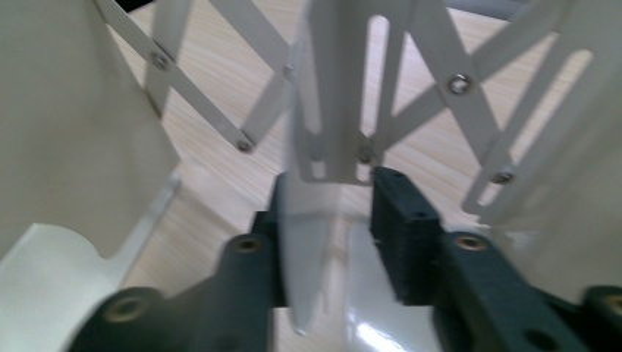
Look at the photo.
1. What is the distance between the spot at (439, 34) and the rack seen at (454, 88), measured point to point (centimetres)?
Approximately 2.5 centimetres
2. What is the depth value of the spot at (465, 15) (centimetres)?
Approximately 36.0 centimetres
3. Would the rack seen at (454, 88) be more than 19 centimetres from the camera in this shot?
Nope
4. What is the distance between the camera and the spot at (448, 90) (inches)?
Approximately 5.2 inches
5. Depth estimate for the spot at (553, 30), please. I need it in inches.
Approximately 4.5 inches
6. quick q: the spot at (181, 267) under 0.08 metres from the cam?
Nope
